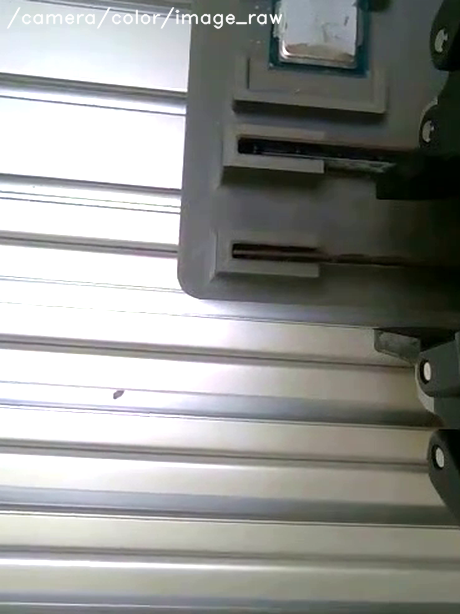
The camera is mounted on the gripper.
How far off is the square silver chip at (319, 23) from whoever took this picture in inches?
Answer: That's 6.9 inches.
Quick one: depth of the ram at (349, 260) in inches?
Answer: It's roughly 7.4 inches from the lens.
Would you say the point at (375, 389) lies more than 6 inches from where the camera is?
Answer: Yes.
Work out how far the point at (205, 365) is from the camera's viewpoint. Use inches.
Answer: That's 7.7 inches.
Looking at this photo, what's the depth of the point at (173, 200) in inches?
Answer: Estimated at 7.6 inches.
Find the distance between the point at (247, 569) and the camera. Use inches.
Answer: Depth: 7.7 inches.
